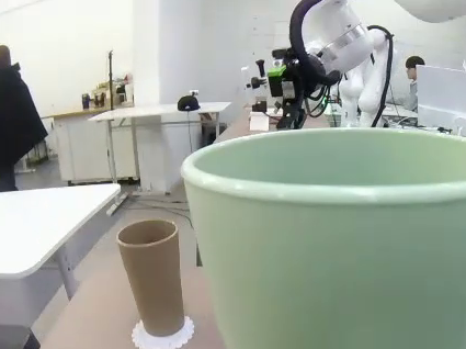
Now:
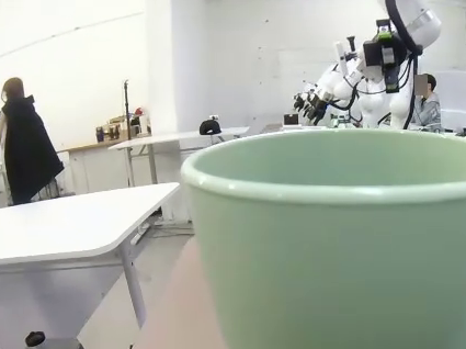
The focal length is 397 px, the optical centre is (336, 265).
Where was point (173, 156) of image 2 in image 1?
[154, 128]
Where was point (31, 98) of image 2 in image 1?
[17, 65]
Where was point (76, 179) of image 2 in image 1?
[60, 144]
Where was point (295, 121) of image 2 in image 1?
[263, 107]
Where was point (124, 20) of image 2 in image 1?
out of view
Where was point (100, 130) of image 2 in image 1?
[86, 96]
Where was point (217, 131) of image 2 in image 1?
[195, 107]
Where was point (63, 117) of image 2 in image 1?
[53, 80]
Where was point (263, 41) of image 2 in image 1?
[259, 12]
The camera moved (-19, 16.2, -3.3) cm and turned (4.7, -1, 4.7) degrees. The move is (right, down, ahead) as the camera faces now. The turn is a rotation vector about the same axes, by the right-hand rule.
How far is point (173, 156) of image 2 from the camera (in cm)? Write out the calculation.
Match in image 1: (154, 128)
Lens distortion: too large to triangulate
Estimated depth ~ 339.4 cm
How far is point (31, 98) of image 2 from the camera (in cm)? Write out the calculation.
Match in image 1: (17, 65)
Lens distortion: too large to triangulate
Estimated depth ~ 252.5 cm
